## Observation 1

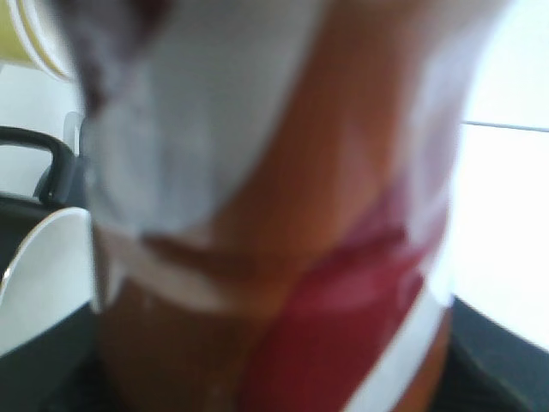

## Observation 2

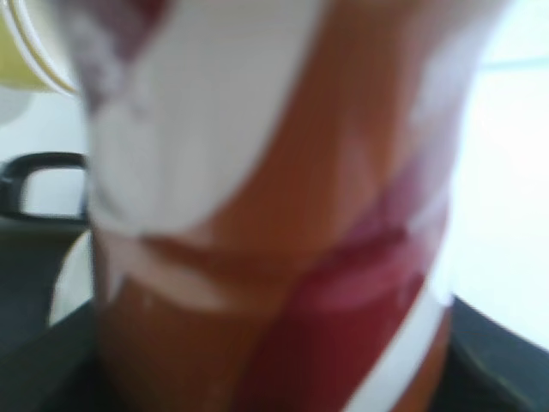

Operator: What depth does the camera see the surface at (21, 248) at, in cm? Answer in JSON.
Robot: {"result_cm": 13.9}
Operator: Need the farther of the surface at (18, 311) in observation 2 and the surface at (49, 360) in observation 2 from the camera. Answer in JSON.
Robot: {"result": "surface at (18, 311) in observation 2"}
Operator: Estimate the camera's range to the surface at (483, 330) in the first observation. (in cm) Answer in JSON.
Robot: {"result_cm": 7.7}
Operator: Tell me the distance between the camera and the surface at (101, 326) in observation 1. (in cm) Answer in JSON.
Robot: {"result_cm": 7.9}
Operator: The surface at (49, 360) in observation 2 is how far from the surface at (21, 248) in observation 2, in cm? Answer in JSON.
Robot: {"result_cm": 8.6}
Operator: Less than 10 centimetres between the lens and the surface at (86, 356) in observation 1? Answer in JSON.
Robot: {"result": true}
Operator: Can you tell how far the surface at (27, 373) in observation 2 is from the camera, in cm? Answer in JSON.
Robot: {"result_cm": 6.4}
